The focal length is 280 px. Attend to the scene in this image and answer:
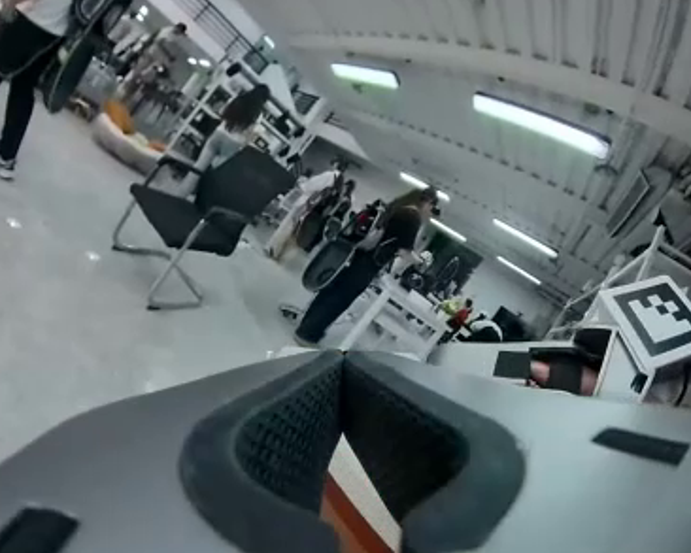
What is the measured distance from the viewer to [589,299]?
274.5 centimetres

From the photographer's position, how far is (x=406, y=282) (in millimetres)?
2433

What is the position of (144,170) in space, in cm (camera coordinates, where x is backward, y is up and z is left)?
(-251.1, 103.6, 216.1)

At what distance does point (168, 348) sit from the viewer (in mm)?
1215

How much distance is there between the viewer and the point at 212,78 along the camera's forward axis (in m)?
3.165

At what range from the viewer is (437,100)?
3056 mm

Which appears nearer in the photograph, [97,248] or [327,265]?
[97,248]

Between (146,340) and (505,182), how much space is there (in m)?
4.550

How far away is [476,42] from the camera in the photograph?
1.829 meters

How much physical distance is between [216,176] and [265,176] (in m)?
0.310

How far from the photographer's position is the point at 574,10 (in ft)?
3.338

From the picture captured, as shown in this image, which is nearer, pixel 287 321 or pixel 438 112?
pixel 287 321

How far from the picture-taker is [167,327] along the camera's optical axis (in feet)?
4.296

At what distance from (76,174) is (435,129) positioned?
4285mm

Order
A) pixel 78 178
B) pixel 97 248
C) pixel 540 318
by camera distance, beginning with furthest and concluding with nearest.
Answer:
pixel 540 318 > pixel 78 178 > pixel 97 248

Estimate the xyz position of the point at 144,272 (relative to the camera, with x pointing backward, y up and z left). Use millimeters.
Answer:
(-1475, -24, 1163)

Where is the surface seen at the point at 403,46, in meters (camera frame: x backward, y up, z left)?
(-2.337, 2.372, -0.633)

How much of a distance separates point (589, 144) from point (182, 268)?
3113 millimetres

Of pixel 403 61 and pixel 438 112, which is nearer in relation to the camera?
pixel 403 61

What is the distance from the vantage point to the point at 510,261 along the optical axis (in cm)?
481.4

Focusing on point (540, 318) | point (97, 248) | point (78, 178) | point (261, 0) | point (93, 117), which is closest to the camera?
point (97, 248)

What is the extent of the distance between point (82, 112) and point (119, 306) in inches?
117.02

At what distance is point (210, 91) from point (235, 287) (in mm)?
2857
